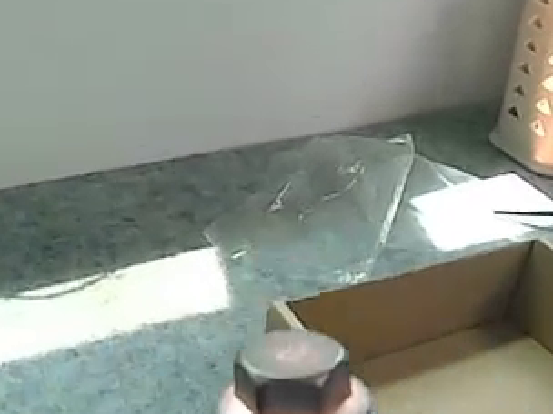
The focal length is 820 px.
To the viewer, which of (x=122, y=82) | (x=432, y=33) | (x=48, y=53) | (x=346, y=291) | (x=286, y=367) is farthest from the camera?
(x=432, y=33)

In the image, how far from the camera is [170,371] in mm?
367

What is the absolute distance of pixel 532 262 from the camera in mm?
399

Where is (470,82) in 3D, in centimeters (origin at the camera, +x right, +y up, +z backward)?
(15.7, 10.0, -67.1)

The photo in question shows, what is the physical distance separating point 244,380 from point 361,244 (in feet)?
1.19

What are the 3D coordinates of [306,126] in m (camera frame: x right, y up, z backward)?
(0.022, 0.058, -0.600)

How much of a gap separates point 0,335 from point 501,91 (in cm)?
47.5

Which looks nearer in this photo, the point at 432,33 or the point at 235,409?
the point at 235,409

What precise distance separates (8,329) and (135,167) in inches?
6.90

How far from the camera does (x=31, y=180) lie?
0.50 meters

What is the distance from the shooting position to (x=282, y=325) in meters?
0.32

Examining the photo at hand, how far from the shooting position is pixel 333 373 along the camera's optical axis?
107 millimetres

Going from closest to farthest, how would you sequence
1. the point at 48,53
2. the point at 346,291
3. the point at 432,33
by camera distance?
the point at 346,291
the point at 48,53
the point at 432,33

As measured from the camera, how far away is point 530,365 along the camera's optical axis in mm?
389

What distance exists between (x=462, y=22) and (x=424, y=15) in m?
0.04

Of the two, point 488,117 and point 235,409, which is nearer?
point 235,409

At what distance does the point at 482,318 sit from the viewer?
0.41 meters

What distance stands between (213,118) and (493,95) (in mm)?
268

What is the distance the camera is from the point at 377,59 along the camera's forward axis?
0.61 meters

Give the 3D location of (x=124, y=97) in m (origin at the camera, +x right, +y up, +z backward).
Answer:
(-0.091, 0.066, -0.511)

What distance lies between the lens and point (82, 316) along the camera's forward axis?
1.297ft

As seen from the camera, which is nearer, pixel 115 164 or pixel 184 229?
pixel 184 229

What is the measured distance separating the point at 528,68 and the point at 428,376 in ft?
1.00
